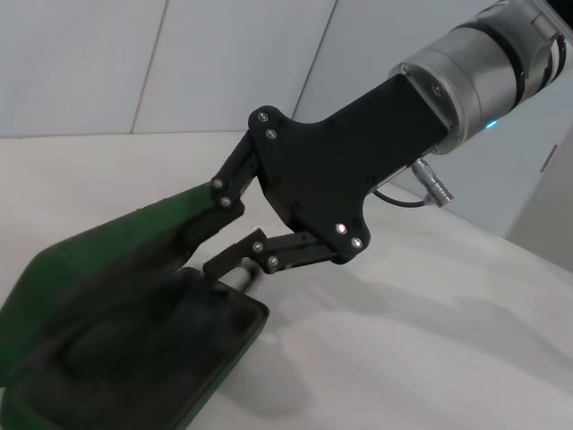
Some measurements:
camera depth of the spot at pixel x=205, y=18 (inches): 24.1
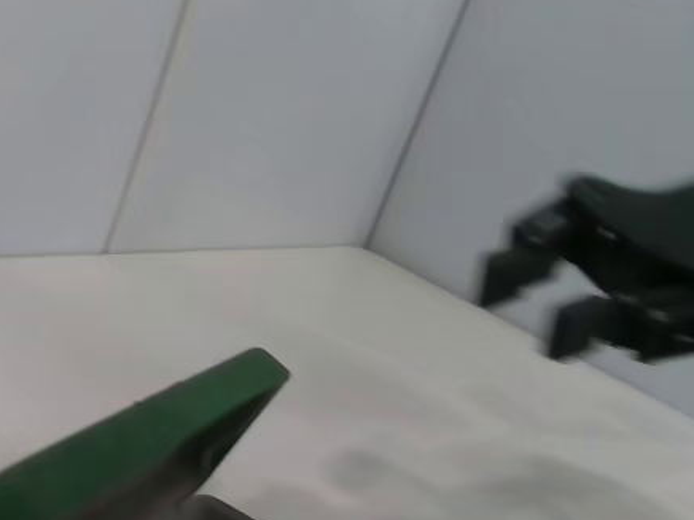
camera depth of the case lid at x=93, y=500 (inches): 8.5
